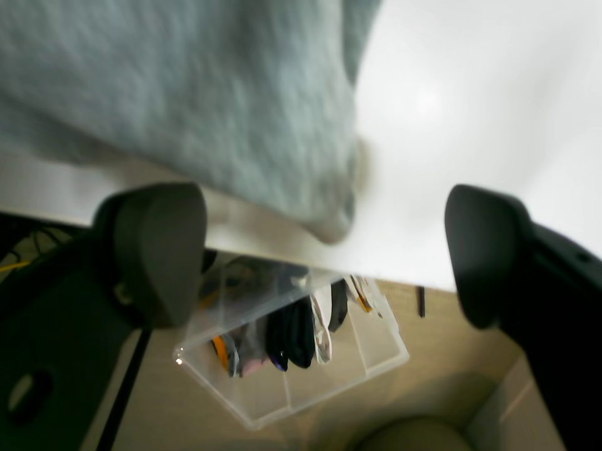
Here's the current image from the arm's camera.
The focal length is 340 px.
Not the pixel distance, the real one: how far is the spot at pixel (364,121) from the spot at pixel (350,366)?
That's roughly 87.7 centimetres.
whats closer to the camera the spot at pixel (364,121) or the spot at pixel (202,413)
It looks like the spot at pixel (364,121) is nearer.
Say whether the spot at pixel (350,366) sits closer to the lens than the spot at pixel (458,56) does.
no
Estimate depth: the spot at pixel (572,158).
Roughly 15.1 centimetres from the viewpoint.
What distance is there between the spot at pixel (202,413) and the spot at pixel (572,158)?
It's about 145.1 centimetres.
